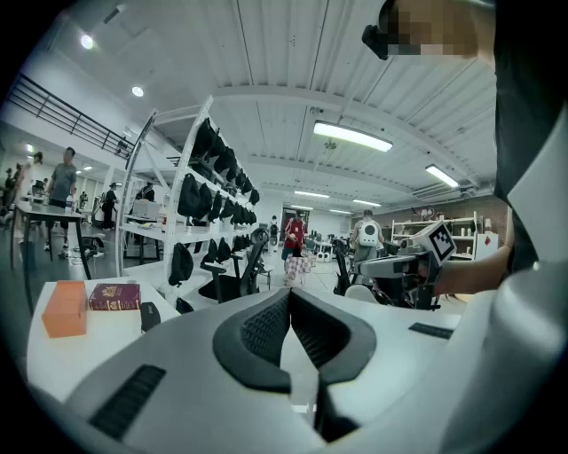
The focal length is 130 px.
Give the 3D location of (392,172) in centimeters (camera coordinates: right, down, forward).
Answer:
(275.8, -135.5, 280.3)

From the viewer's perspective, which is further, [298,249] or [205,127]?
[298,249]

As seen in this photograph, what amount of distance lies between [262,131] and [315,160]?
1.445 m

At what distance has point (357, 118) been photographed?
5.110 feet

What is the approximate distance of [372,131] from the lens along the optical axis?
174.1 cm

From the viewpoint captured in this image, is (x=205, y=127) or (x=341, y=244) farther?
(x=341, y=244)

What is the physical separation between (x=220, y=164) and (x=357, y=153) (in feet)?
8.935

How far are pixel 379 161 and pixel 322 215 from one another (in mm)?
2561

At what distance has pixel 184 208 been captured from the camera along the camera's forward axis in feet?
2.205

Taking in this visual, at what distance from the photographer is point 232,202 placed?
1320 mm

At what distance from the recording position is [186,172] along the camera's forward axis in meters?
0.670

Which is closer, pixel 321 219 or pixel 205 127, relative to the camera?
pixel 205 127

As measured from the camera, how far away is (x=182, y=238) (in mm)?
715

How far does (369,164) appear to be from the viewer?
9.067 ft

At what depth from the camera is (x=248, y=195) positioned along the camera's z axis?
2.325m

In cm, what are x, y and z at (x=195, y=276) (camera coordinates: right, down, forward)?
(-78.4, 44.9, 99.5)

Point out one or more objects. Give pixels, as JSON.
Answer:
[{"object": "case", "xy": [149, 317]}]

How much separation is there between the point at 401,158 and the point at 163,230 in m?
3.855
